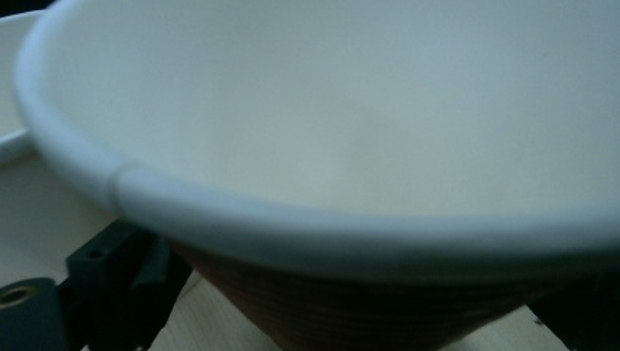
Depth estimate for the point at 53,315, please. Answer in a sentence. Its depth is about 0.047 m.
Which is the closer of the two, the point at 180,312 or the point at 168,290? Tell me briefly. The point at 168,290, I think.
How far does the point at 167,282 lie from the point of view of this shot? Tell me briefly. 0.062 m, roughly.
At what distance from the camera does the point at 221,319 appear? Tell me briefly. 0.119 m, roughly.
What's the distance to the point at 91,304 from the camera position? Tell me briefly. 0.055 m, roughly.
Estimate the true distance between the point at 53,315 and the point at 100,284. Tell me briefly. 0.008 m or so.
